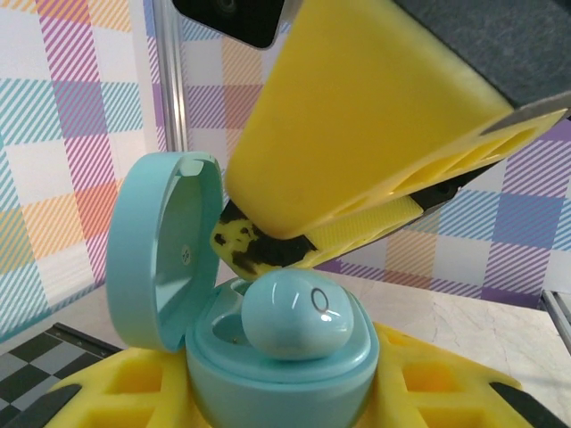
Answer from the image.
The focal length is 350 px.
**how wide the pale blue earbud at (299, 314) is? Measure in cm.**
roughly 1.9 cm

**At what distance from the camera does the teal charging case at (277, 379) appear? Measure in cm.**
roughly 5.4 cm

